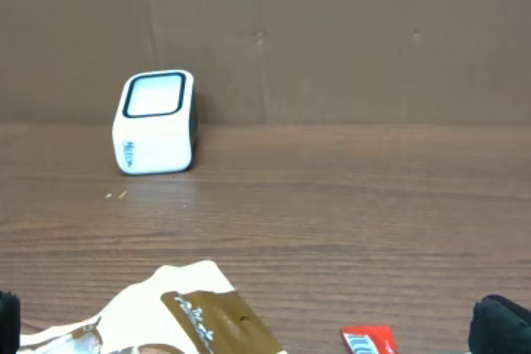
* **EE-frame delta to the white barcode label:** right by 7.3 centimeters, down by 17.1 centimeters, forward by 14.7 centimeters
